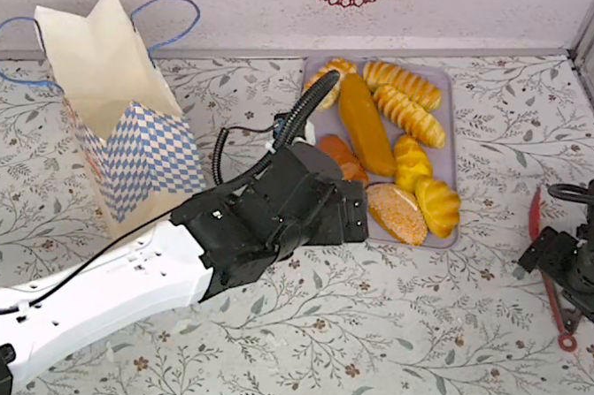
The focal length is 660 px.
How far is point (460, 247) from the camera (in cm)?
98.3
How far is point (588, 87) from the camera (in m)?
1.26
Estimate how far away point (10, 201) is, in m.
1.04
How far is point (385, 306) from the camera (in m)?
0.93
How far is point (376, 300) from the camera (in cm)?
93.3
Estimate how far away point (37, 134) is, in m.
1.12
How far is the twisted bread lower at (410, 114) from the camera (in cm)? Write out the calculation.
Edges: (375, 86), (446, 143)
Real size ≈ 14.8 cm
Apparent size = sqrt((446 - 375)^2 + (143 - 86)^2) = 91 px
Depth = focal length * real size / apparent size = 660 * 14.8 / 91 = 107.3 cm
